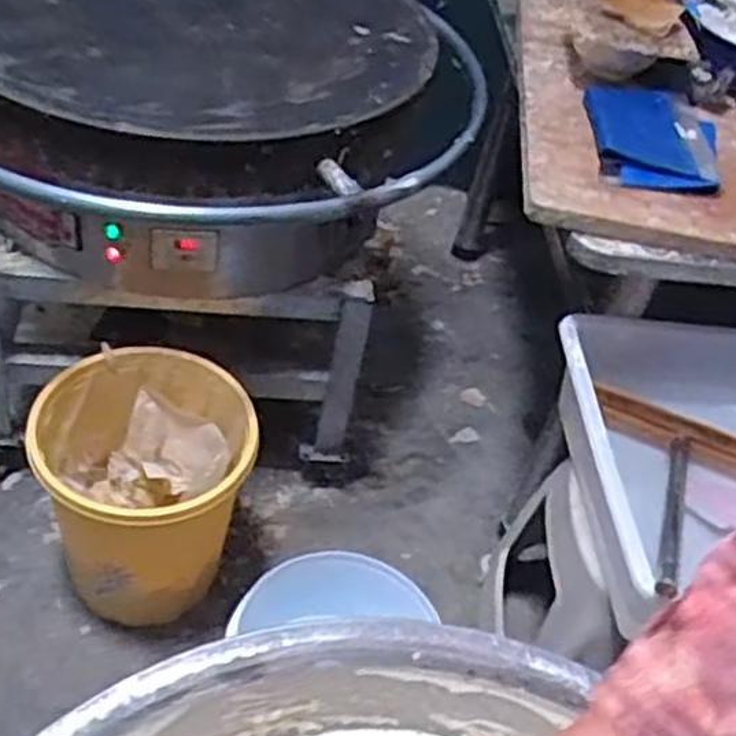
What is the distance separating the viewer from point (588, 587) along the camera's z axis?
95.6 centimetres

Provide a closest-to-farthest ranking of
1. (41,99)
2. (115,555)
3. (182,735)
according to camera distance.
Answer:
(182,735) → (41,99) → (115,555)

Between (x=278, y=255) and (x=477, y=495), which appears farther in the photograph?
(x=477, y=495)

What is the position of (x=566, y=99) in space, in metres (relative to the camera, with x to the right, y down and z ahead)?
(0.229, -0.310, 1.095)

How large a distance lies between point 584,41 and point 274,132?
0.379 m

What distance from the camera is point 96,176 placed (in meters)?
0.973

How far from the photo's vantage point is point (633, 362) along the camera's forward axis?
105.6cm

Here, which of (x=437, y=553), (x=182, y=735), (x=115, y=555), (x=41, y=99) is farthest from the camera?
(x=437, y=553)

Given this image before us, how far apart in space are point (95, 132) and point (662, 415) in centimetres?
66.3

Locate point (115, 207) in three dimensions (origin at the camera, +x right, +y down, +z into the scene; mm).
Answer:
(-244, -156, 904)

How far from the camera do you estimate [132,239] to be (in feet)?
3.370

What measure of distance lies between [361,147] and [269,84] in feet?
0.413

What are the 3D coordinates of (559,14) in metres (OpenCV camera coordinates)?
(0.251, -0.464, 1.241)

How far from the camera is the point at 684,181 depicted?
0.981 meters

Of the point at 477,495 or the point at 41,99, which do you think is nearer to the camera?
the point at 41,99

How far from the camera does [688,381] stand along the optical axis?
3.488 feet

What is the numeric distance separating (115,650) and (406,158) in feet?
2.244

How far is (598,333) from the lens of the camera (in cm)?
103.8

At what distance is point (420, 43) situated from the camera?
3.718 feet

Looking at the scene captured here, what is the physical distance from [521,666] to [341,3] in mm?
838

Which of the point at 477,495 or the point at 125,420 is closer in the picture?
the point at 125,420

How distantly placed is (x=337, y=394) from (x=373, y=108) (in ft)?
1.299

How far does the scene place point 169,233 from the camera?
1018 mm
